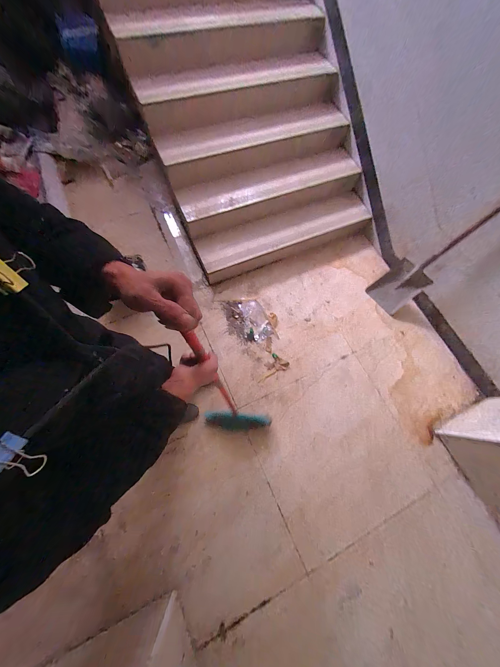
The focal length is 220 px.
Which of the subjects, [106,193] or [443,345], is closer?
[443,345]

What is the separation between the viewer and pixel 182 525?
1053 mm

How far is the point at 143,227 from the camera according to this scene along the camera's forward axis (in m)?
1.577

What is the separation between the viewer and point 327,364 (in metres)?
1.302

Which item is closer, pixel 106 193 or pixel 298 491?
pixel 298 491

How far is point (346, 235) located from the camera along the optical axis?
1.489 meters

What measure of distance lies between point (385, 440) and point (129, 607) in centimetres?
137.8

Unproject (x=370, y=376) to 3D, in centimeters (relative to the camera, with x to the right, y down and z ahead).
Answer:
(70.0, 25.1, 125.7)

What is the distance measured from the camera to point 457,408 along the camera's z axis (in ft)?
3.796

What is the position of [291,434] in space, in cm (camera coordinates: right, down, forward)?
(22.8, 55.0, 118.4)

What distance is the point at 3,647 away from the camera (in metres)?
0.905

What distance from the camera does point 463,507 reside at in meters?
1.038

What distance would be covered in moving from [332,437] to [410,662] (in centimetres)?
80.4

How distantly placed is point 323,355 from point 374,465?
0.614 metres

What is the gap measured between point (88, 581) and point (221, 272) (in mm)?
1615

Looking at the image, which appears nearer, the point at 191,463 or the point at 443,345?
the point at 191,463

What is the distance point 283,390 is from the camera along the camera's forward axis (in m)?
1.243

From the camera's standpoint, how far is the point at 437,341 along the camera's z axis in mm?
1255

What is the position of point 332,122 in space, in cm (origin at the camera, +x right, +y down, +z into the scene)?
(47.5, -122.1, 125.4)

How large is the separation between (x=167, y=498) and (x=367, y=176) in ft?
6.642

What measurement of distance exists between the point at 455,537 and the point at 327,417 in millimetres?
749
